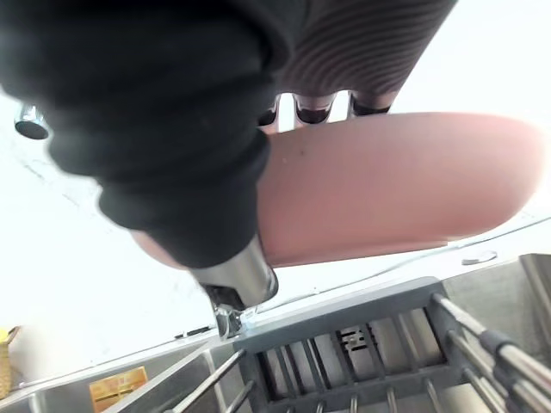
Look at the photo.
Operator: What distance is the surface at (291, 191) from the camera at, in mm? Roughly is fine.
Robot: Around 88 mm.
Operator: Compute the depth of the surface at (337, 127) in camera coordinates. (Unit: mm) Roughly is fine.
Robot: Around 84 mm.
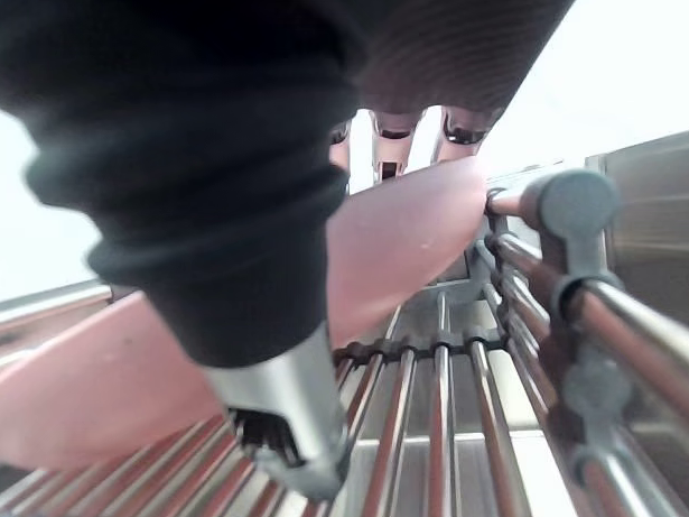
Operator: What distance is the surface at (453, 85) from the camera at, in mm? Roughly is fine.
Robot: Around 83 mm.
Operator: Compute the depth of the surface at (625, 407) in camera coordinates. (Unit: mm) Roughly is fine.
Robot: Around 76 mm.
